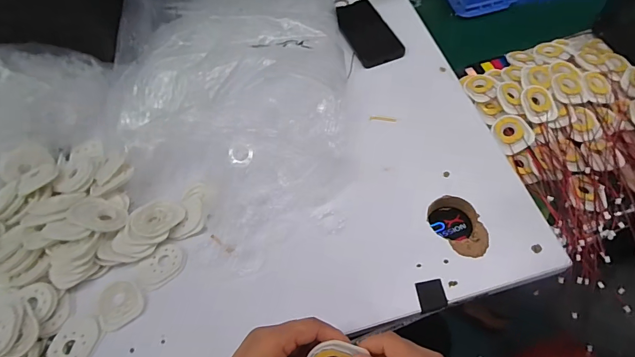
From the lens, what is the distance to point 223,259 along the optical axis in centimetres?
46.3

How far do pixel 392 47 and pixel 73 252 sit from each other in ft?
1.77

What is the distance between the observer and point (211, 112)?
20.63 inches

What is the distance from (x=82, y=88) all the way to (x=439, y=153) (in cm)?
52.8

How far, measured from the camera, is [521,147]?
0.50 meters

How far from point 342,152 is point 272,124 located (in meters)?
0.10

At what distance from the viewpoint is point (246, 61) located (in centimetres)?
51.7

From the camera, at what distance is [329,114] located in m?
0.52

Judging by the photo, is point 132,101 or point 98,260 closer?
point 98,260

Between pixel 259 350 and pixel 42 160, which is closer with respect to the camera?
pixel 259 350

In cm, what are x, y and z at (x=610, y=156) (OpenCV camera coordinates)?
(41.1, -3.1, 48.2)

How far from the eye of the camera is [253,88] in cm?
51.4

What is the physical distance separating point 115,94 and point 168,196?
0.21m

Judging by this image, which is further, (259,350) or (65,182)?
(65,182)

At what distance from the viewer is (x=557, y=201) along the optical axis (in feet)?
1.49

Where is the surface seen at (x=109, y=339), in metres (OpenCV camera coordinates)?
(-0.230, 0.182, 0.439)

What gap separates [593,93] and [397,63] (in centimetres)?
30.0

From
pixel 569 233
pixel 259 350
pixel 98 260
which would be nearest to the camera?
pixel 259 350

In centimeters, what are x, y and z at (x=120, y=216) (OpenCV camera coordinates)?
(-24.3, 5.0, 50.1)

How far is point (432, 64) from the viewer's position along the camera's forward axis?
610mm

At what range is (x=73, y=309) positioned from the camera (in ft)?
1.53

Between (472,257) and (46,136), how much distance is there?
1.918ft

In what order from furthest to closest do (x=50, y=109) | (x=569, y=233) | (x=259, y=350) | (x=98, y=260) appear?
(x=50, y=109), (x=98, y=260), (x=569, y=233), (x=259, y=350)
